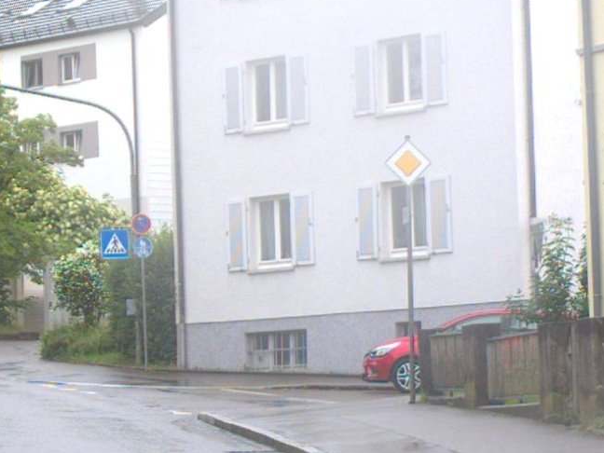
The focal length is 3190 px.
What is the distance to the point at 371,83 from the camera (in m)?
62.1

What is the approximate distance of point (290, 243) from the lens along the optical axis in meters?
64.1

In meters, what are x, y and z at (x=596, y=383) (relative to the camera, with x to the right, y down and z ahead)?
(2.83, 1.51, 31.00)

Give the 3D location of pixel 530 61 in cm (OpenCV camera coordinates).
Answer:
(419, -300, 5907)

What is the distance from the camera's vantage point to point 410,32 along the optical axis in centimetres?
6142

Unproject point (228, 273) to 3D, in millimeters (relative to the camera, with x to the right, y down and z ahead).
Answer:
(-1490, 954, 64986)

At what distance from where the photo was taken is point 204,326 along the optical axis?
65754 mm

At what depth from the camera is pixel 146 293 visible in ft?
224

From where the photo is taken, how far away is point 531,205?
59025mm

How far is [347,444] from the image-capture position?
28.6 metres

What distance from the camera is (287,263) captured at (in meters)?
63.8

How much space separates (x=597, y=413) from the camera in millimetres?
30073
